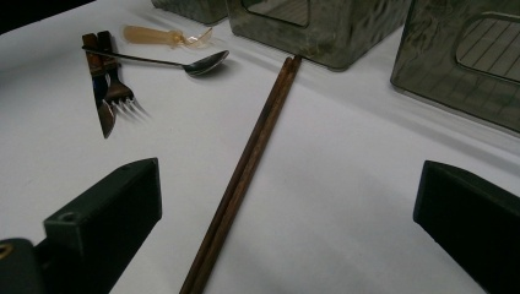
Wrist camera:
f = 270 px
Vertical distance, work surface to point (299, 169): 0.0 centimeters
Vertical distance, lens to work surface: 13.6 centimeters
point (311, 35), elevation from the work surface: 2.7 centimeters
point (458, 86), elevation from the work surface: 1.9 centimeters
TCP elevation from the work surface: 4.7 centimeters
